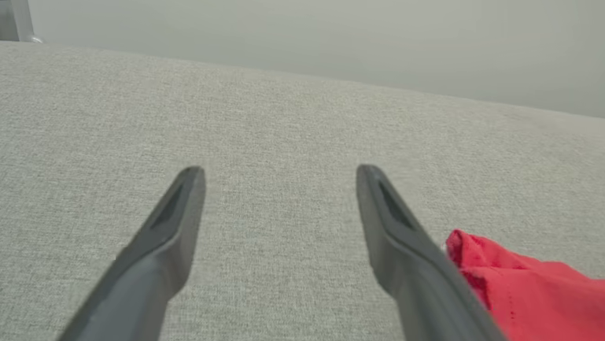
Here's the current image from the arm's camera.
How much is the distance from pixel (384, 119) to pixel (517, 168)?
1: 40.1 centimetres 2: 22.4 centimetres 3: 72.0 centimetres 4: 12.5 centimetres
4
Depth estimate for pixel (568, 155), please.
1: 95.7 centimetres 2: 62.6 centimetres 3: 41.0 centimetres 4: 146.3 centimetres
3
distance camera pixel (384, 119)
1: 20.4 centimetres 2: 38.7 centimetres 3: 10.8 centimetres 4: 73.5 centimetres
2
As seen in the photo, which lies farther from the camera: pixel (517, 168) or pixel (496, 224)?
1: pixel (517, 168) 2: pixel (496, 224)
1
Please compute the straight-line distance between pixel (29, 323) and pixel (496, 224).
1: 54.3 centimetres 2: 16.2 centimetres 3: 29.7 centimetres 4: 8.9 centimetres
3
